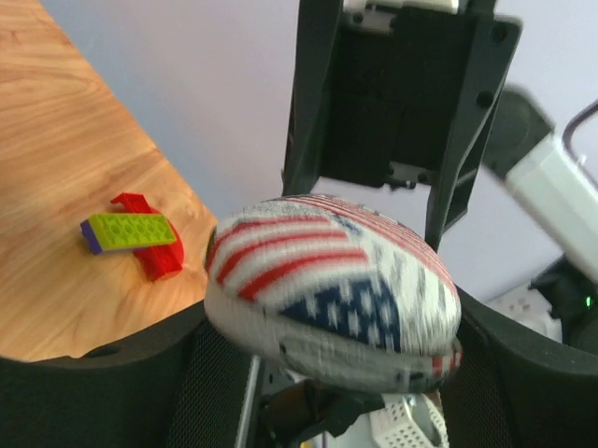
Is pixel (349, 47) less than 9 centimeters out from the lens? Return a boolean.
False

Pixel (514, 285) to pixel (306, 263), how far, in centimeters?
About 78.0 centimeters

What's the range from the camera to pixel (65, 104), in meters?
About 0.472 meters

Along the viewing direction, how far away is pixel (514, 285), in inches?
About 28.6 inches

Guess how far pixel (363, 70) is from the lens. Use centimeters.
About 20.8 centimeters

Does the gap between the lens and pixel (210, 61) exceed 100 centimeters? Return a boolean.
False

